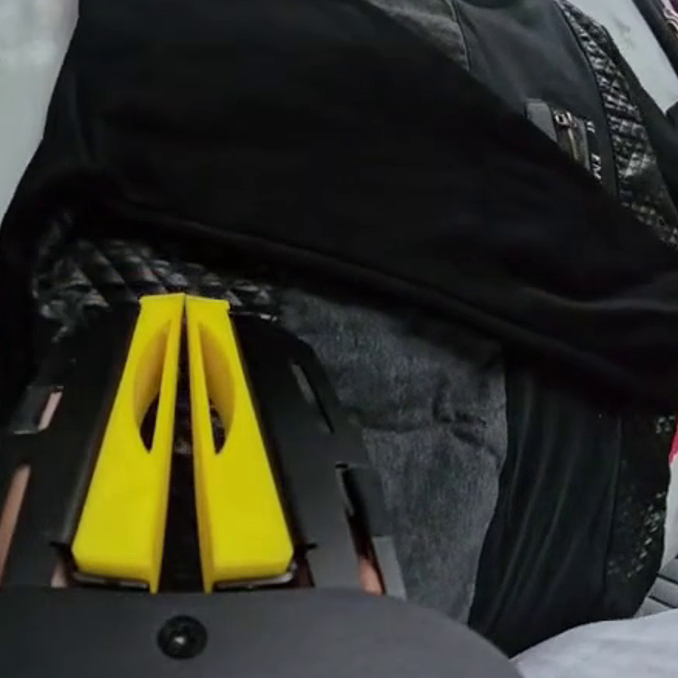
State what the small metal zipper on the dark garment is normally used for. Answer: Opening and closing a pocket
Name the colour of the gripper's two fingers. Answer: The gripper's two fingers are bright yellow.
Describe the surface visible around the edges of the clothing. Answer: A pale, whitish-grey surface
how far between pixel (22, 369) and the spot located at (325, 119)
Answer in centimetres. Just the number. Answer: 18.3
